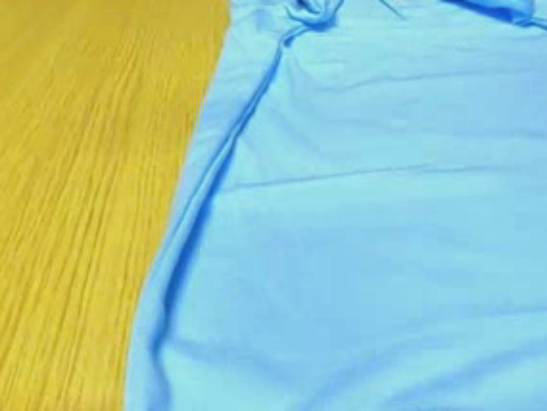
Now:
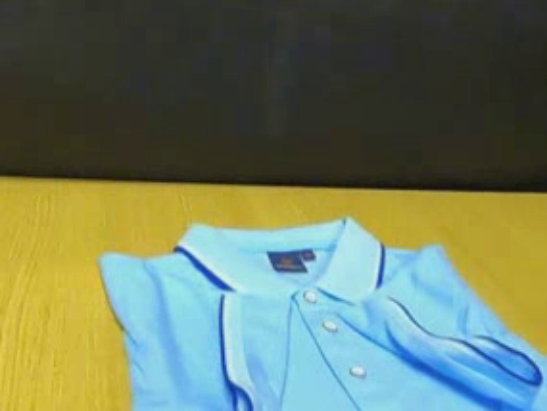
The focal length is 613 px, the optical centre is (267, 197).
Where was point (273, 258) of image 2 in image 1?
out of view
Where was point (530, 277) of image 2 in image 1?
out of view
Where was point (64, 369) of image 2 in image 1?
[185, 12]
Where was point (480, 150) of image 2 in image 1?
out of view
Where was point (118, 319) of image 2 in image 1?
out of view
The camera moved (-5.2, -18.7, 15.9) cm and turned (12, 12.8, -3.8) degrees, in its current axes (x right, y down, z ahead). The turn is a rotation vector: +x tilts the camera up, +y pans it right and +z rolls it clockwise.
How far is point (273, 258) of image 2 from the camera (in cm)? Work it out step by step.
In image 1: out of view, so can't triangulate
Depth by eye: about 47.7 cm
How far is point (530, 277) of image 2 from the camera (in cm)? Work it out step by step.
In image 1: out of view, so can't triangulate
Depth by eye: about 48.1 cm
